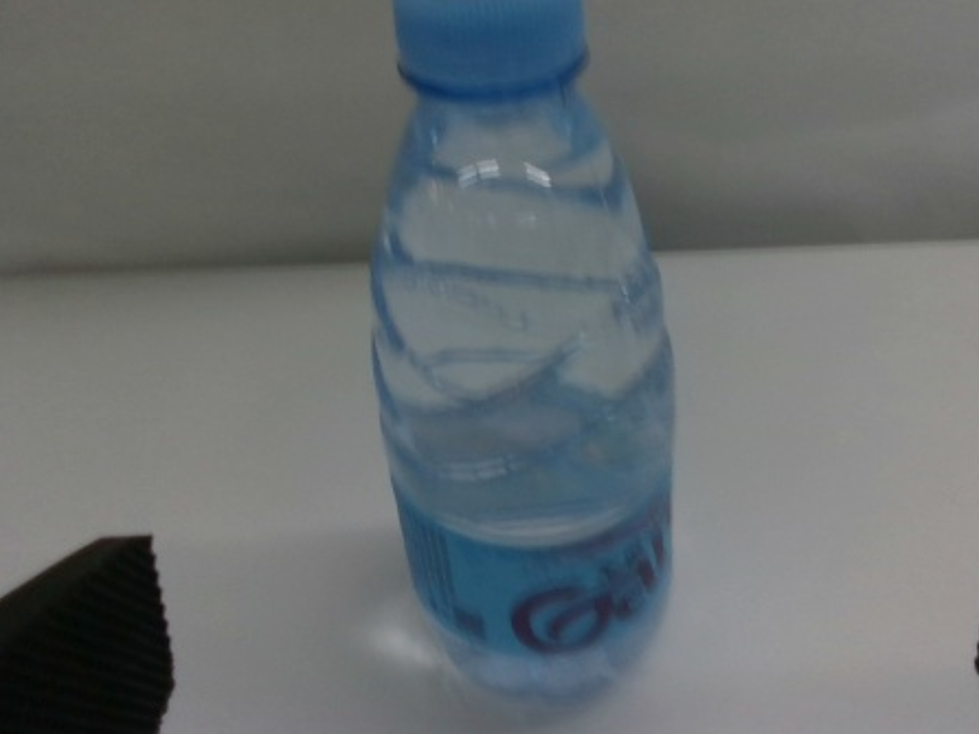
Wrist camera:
Can you tell me which way the gripper should slide sideways to line up with the bottle?
[A] left [B] right
A
Straight-line distance from the fingertips of the gripper to the blue label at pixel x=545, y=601: greater than 5 centimeters?
[A] No [B] Yes
B
